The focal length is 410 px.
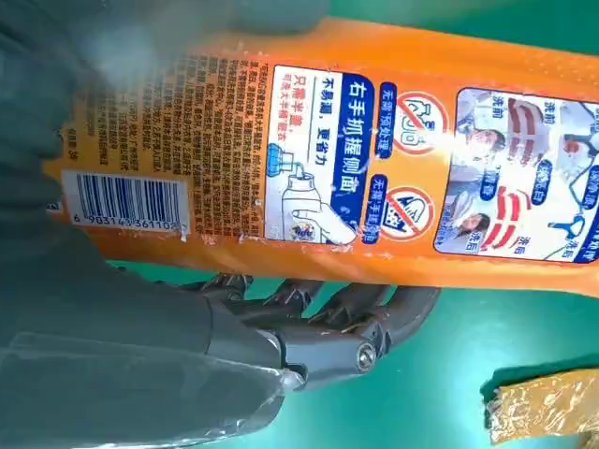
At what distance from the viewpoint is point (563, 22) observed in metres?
0.151

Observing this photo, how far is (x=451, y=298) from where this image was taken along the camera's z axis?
25.5 cm

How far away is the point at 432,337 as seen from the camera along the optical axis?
279 mm

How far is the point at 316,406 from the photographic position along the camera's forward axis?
1.130ft
